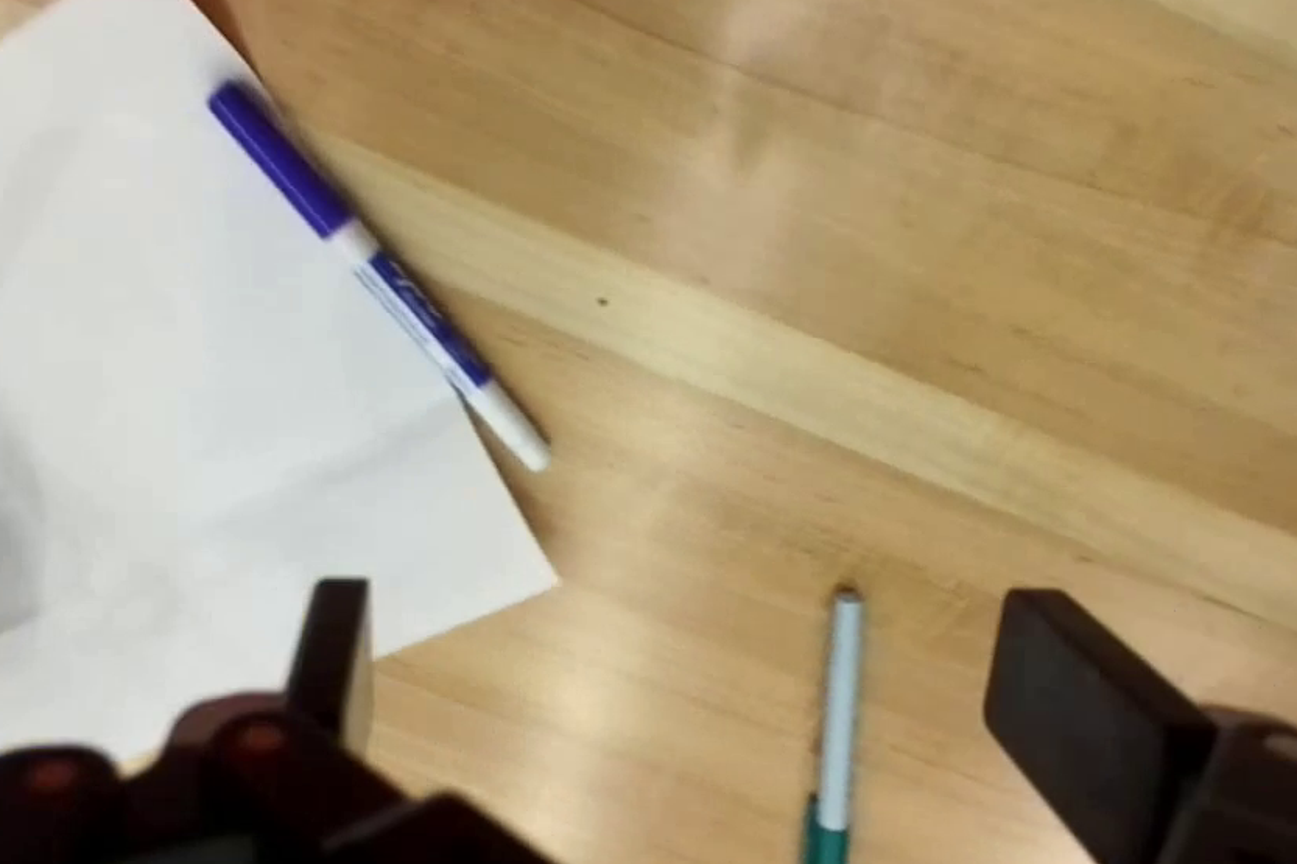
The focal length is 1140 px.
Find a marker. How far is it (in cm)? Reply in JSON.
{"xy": [293, 175], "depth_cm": 30.3}
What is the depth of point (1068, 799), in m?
0.140
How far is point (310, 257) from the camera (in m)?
0.323
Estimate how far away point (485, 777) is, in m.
0.408
